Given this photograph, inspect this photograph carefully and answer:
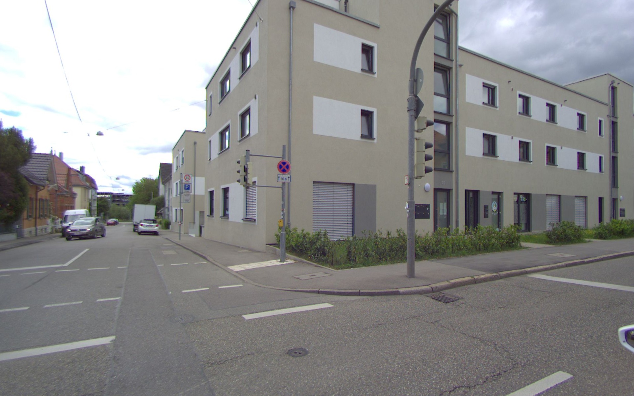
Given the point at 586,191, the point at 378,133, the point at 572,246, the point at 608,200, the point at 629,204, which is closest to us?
the point at 572,246

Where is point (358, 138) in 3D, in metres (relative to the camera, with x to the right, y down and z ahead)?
(1.70, -2.61, 14.29)

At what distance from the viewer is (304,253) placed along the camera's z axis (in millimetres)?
9546

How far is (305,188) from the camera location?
12924 mm

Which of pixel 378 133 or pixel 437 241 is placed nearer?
pixel 437 241

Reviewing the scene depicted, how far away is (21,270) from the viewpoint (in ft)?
28.0

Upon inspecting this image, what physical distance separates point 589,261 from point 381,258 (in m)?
6.22

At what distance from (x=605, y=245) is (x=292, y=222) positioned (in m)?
11.6

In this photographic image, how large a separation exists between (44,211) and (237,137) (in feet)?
102

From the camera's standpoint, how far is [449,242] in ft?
34.8

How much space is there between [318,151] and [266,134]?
7.46 feet

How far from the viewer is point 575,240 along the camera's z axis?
13.6 m

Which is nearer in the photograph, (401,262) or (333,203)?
(401,262)

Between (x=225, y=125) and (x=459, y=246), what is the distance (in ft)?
43.9

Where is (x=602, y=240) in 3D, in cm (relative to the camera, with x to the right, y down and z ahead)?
(1188, 160, 1364)

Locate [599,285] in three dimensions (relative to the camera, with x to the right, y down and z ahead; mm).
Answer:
(5669, 1657, 6588)

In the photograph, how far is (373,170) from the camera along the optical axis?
14.7m

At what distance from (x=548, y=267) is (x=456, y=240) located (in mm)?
2630

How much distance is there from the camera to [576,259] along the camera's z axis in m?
9.63

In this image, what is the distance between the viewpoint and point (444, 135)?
17.6 m

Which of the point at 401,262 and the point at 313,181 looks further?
the point at 313,181

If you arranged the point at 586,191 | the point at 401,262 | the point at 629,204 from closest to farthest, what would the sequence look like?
the point at 401,262 → the point at 586,191 → the point at 629,204

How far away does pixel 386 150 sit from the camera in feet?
49.4
